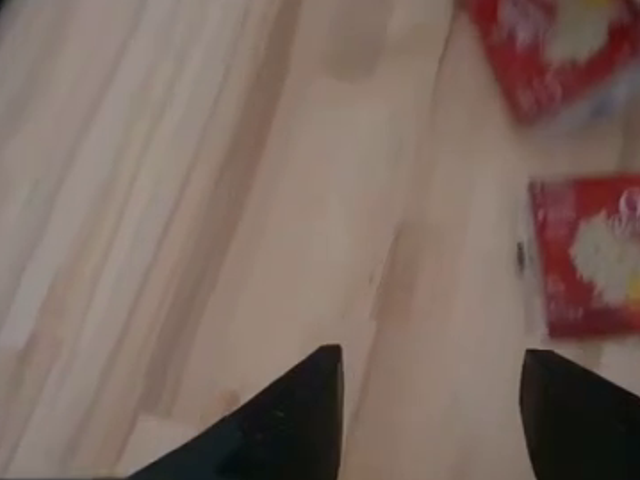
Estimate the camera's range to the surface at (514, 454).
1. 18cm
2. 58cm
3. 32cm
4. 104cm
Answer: 3.
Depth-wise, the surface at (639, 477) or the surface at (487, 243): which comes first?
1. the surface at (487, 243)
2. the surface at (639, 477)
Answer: 2.
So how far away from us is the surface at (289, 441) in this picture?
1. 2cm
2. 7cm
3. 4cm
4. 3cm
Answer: 2.
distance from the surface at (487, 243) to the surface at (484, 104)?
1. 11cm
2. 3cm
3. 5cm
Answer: 1.
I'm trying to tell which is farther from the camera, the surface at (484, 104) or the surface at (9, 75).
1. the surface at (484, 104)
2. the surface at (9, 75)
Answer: 2.
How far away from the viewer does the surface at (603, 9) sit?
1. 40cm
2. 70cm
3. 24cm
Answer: 1.
